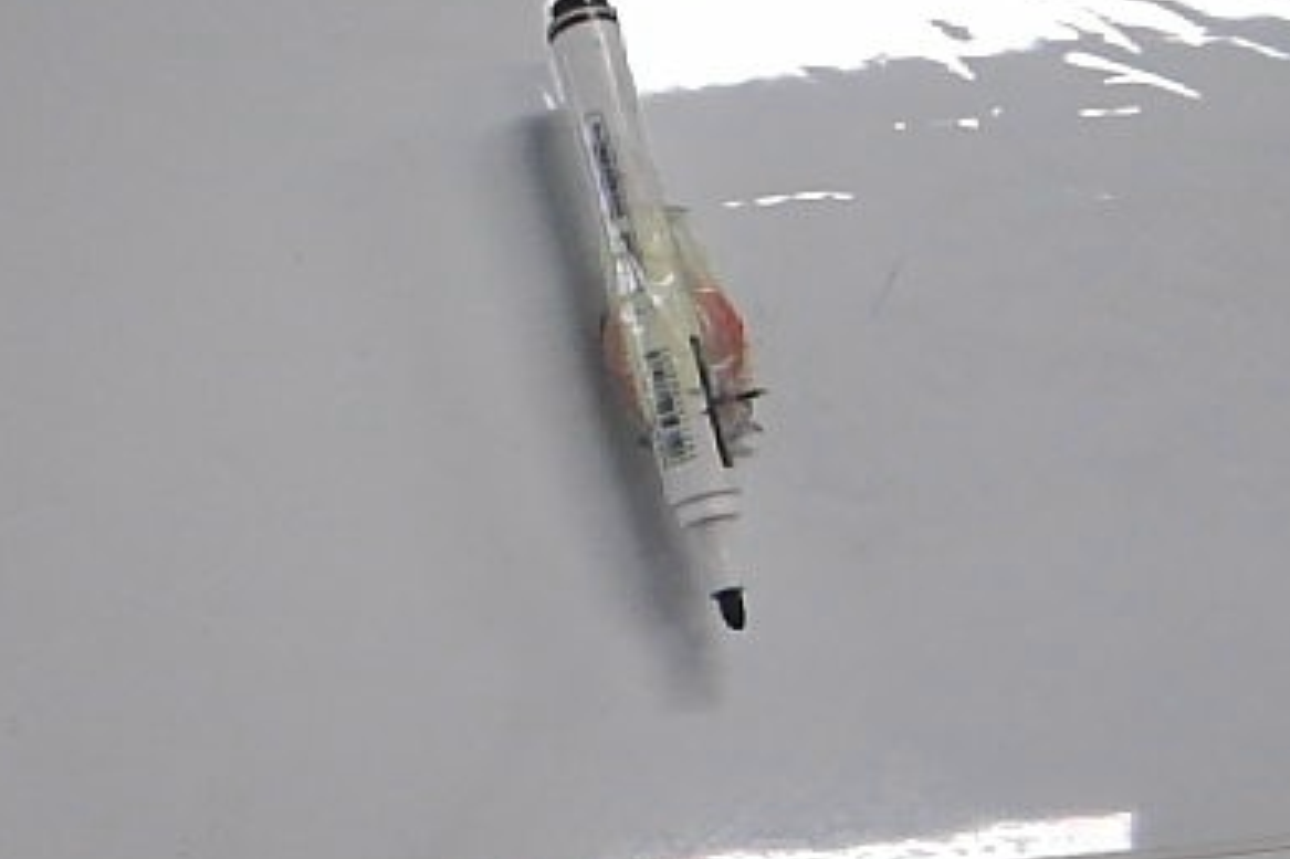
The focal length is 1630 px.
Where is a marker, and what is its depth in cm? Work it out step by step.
Pixel: (674, 339)
Edge pixels: (604, 331), (718, 285)
Apparent span = sqrt((718 - 604)^2 + (331 - 285)^2) = 123 px
Physical span: about 2.6 cm
Depth = focal length * physical span / apparent span = 1630 * 2.6 / 123 = 34.5 cm
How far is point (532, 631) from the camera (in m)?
0.331
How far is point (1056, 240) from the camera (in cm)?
36.0
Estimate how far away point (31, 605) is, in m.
0.326
